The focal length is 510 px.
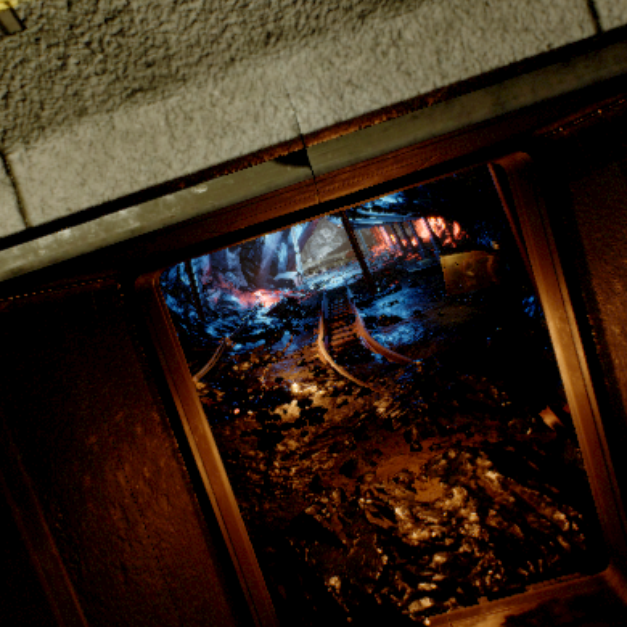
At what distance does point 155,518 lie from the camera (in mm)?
2025

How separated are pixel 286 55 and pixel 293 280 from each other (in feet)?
82.8

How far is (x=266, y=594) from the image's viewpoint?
2.90m

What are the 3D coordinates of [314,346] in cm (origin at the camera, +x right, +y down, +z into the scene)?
(0, 68, 1093)

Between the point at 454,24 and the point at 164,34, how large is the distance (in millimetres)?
392

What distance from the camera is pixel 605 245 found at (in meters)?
1.97

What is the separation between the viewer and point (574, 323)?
234 centimetres

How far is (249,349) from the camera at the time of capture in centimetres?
1227

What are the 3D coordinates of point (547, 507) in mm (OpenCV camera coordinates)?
(1552, 1284, 3473)

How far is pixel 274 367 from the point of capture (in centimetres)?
1017

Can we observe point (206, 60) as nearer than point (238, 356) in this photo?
Yes

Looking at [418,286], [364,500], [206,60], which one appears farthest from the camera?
[418,286]

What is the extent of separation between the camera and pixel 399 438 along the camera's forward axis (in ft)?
17.3

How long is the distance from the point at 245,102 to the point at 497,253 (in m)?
11.0

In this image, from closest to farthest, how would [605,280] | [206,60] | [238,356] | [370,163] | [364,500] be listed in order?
[206,60] < [370,163] < [605,280] < [364,500] < [238,356]

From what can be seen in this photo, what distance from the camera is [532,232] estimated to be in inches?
97.6

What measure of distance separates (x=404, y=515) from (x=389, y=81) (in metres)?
3.66

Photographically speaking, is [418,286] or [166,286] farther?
[166,286]

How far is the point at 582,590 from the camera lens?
2.80 m

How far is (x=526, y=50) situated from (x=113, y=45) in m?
0.56

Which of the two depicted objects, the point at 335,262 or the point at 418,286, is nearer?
the point at 418,286

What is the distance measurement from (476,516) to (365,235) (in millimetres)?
41297

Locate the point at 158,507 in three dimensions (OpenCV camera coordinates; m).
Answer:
(-0.63, 0.78, 2.08)
